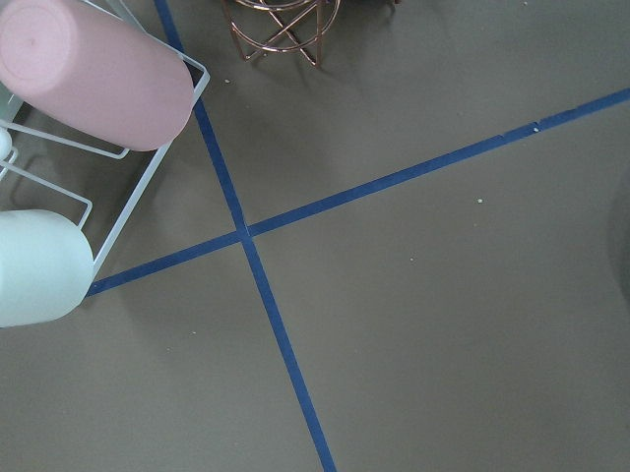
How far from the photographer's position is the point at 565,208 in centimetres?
39.0

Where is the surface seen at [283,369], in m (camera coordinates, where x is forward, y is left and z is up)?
(0.387, 0.027, -0.111)

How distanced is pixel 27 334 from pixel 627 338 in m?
0.511

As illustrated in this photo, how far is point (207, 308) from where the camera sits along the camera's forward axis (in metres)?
0.388

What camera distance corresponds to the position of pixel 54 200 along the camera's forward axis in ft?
1.270

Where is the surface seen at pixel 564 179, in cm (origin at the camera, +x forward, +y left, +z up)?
(39.0, -21.4, 5.0)

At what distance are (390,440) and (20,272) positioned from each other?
0.305m

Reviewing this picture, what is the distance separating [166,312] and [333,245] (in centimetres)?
15.2

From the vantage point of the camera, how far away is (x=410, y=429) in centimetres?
38.7

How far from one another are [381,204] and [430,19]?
16.5 centimetres

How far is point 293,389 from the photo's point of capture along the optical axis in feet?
1.270

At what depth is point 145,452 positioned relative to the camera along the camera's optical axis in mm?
386

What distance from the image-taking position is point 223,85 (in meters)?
0.390

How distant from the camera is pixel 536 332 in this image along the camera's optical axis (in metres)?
0.389

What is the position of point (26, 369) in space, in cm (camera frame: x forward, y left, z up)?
(38.6, 24.5, -11.2)

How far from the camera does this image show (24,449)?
0.385 meters

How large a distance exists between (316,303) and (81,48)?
0.249 m

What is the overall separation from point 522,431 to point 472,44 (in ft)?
1.093
